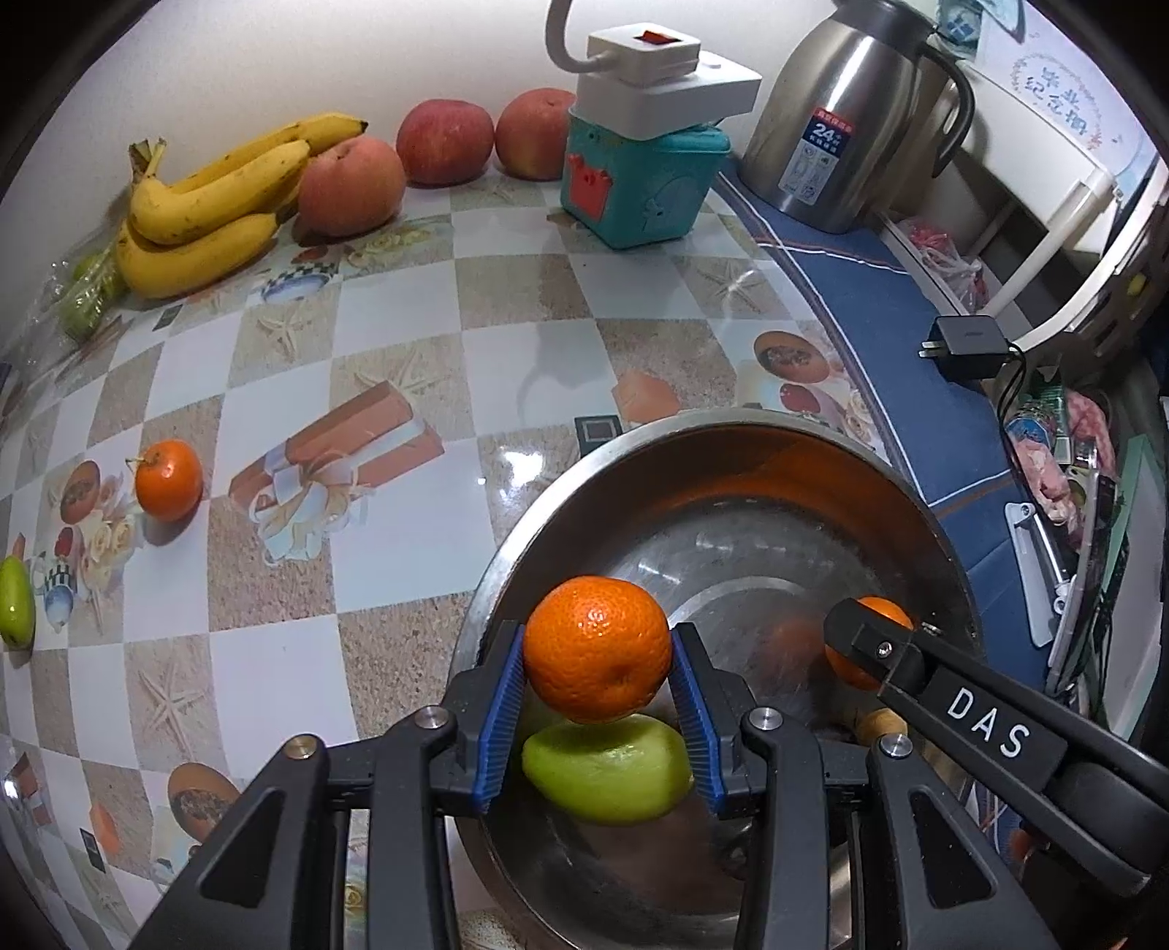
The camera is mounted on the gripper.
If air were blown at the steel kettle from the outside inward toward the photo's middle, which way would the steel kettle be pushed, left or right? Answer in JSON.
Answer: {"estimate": "left"}
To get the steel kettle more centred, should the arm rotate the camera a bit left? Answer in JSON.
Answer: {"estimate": "no"}
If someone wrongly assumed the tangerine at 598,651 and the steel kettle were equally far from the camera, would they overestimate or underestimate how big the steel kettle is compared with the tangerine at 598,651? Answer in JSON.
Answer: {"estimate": "underestimate"}
